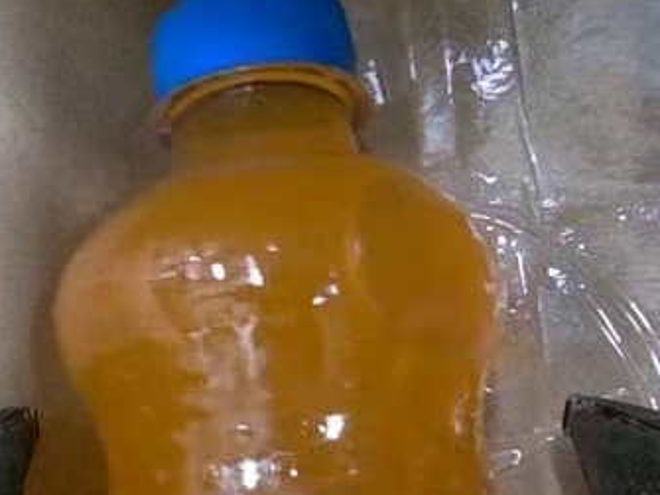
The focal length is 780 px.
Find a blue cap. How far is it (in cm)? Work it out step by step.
Position in the image: (253, 28)
Edge pixels: (151, 49), (345, 17)
Apparent size = √((345 − 151)² + (49 − 17)²) = 197 px
Real size ≈ 2.4 cm
Distance from the camera = focal length × real size ÷ apparent size = 780 × 2.4 ÷ 197 = 9.5 cm
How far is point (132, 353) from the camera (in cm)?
8.4
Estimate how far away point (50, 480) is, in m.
0.10
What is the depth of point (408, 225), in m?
0.09
